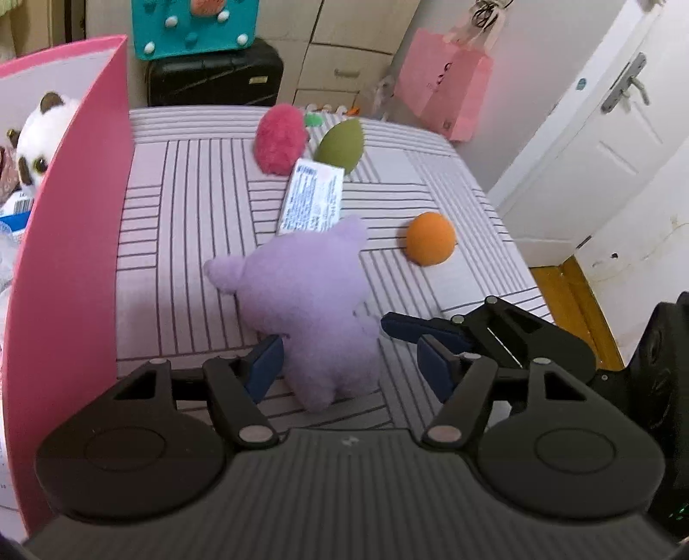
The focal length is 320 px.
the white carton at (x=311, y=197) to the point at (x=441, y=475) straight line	20.8 centimeters
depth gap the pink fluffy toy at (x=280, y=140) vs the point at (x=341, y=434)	17.6 centimeters
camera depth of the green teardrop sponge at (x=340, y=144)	26.8 centimeters
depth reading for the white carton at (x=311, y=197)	23.0 centimeters
